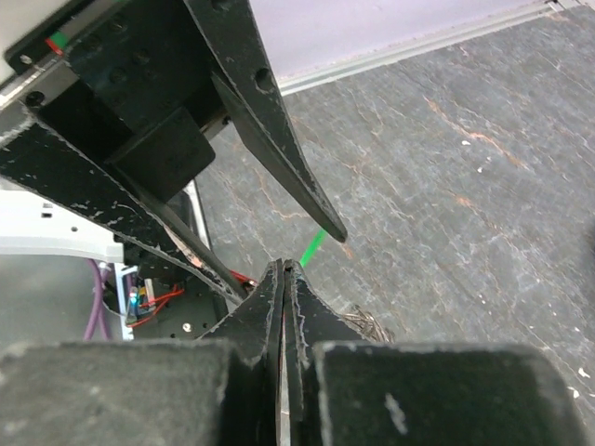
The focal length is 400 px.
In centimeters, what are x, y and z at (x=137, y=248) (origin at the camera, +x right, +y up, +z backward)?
(-15.6, -2.5, -38.7)

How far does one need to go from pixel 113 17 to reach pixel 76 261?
0.49 metres

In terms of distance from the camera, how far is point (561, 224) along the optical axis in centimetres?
50.8

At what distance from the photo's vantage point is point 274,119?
0.16 m

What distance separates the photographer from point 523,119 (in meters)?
0.58

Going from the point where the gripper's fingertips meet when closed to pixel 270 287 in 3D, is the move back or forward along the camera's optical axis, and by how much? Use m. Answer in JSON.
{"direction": "back", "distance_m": 0.034}

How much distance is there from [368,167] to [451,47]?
0.885 ft

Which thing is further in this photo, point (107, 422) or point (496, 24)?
point (496, 24)

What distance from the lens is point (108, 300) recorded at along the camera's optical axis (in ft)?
1.65

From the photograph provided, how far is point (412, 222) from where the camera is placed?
20.61 inches

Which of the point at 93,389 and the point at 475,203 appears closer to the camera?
the point at 93,389

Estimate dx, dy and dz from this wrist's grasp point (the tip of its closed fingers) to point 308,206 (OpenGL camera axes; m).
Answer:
(0.010, 0.025, -0.032)

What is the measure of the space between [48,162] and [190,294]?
38.6cm

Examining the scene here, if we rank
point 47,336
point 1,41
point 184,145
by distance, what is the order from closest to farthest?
point 1,41 → point 184,145 → point 47,336

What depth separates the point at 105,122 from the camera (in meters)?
0.15

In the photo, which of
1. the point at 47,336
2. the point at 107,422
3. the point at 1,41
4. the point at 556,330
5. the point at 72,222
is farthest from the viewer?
the point at 47,336

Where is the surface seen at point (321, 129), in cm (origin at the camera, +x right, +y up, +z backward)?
(3.5, 13.9, -60.0)

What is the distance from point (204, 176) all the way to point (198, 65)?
1.422 feet

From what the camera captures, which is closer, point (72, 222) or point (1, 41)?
point (1, 41)

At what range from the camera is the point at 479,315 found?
18.34 inches

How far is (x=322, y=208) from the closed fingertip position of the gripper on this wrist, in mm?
39

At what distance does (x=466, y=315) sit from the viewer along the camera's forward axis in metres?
0.47

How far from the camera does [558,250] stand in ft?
1.62

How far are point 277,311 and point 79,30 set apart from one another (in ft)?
0.34

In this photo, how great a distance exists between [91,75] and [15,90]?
0.97 inches

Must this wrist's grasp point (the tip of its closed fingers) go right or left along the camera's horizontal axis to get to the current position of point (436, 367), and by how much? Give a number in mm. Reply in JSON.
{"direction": "right", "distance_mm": 16}

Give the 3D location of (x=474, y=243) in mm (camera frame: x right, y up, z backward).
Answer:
(221, -26, -505)
